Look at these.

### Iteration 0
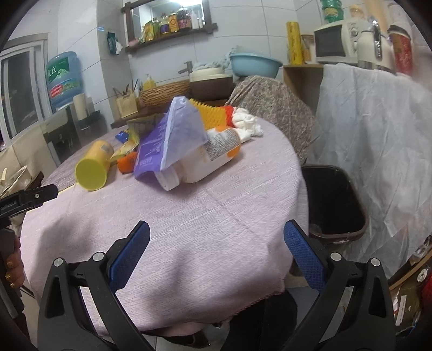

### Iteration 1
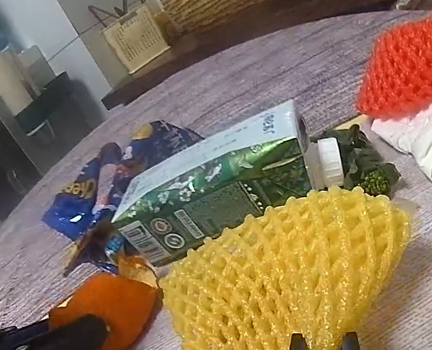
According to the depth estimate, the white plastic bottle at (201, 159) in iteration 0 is 22 cm from the camera.
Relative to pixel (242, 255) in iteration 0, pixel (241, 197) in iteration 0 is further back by 7 cm.
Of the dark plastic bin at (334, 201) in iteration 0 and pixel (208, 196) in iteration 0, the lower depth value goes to pixel (208, 196) in iteration 0.
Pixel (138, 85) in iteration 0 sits 117 cm from the camera.
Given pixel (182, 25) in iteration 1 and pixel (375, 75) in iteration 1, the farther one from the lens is pixel (182, 25) in iteration 1.
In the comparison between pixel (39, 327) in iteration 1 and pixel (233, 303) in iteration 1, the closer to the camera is pixel (233, 303) in iteration 1.
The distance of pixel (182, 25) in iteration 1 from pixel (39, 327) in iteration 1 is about 86 cm.
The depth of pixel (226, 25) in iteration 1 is 86 cm.
